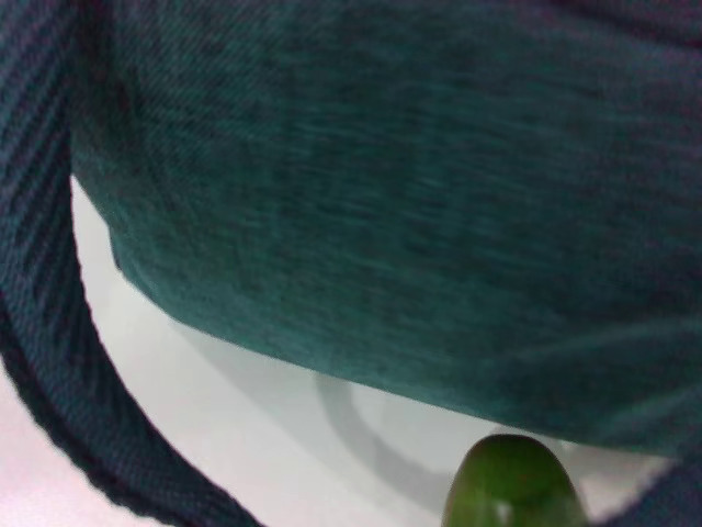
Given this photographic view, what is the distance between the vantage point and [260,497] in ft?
0.82

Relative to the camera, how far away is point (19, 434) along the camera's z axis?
0.27m

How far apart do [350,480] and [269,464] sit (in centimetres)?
3.1

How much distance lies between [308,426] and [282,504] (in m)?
0.03

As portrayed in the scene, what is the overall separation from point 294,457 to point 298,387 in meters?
0.03

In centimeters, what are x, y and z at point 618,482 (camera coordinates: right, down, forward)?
(9.3, 7.7, 24.0)

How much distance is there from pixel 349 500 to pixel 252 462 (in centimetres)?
3.9

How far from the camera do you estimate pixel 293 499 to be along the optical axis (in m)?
0.25

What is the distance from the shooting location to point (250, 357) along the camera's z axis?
0.27 metres

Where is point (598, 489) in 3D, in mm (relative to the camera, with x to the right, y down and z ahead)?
(86, 80, 241)

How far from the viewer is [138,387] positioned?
0.865 feet

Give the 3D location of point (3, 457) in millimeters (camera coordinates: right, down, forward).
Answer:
(-142, 77, 268)

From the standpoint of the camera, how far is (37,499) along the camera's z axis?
0.860 ft

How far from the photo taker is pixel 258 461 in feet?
0.83

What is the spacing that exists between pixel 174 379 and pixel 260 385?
34 millimetres

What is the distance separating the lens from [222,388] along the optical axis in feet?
0.86

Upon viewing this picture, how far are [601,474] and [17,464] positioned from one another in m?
0.23

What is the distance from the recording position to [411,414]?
0.26m
